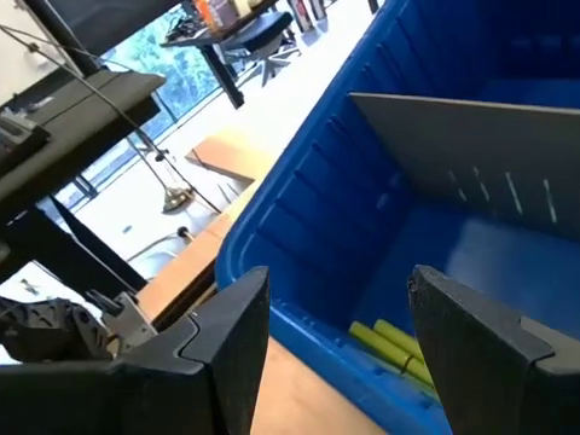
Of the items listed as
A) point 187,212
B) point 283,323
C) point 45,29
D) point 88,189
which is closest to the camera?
point 283,323

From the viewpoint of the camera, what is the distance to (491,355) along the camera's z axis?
66 mm

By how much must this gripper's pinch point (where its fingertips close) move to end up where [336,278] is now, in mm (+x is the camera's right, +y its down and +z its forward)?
(35, 48, 318)

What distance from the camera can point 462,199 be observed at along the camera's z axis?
43.2 centimetres

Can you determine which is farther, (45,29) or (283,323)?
(45,29)

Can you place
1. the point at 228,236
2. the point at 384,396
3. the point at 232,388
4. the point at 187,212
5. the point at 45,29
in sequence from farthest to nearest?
the point at 187,212
the point at 45,29
the point at 228,236
the point at 384,396
the point at 232,388

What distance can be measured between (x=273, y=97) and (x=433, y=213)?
733 mm

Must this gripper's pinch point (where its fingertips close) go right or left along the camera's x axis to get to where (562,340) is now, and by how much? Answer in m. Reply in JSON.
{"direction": "right", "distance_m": 0.030}

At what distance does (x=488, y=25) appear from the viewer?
445 mm

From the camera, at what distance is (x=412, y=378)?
0.37 m

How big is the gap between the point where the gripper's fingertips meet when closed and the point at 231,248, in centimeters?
24.9

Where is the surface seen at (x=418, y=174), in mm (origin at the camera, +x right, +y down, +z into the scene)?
(147, -49, 440)

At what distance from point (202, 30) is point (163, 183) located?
102.2cm

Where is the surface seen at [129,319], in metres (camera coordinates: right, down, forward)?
(-0.252, 0.161, 0.627)

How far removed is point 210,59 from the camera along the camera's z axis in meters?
2.25

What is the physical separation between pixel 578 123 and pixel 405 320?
0.26m

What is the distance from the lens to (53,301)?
0.49 m

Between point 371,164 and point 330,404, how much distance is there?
0.26 meters

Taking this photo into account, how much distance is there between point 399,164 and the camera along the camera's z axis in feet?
1.46

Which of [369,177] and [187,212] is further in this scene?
[187,212]

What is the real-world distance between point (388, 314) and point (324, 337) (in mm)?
206

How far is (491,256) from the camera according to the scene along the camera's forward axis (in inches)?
15.95

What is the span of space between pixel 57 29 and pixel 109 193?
2254 mm

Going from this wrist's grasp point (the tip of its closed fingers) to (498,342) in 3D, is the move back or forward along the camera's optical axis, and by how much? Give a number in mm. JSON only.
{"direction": "back", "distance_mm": 44}

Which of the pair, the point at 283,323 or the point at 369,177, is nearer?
the point at 283,323

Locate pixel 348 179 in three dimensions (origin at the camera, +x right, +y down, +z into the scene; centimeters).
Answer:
(6.1, -3.9, 40.2)

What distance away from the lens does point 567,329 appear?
1.101 feet
